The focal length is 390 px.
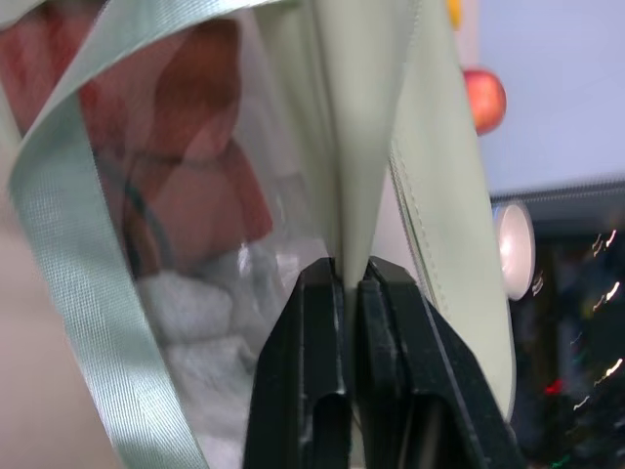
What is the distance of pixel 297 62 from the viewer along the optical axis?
0.07m

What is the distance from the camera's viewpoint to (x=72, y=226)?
0.308 feet

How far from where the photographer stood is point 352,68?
66 mm

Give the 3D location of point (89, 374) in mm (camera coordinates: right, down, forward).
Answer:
(-55, 35, 96)

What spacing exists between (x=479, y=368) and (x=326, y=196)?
4.0cm

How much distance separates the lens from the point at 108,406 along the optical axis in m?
0.10

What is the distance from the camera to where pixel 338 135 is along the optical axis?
6.8 cm

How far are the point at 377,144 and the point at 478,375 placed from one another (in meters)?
0.04

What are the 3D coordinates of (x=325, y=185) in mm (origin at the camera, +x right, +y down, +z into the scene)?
(3, -9, 74)

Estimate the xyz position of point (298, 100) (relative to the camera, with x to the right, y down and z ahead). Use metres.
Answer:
(-0.002, -0.026, 0.074)

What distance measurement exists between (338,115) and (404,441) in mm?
55

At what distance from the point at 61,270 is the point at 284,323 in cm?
6.3

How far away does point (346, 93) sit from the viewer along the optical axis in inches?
2.61

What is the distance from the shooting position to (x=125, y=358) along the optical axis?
0.10 m

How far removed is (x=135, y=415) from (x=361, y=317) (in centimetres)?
6.7

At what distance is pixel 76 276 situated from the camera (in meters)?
0.10

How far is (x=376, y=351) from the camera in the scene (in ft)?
0.21
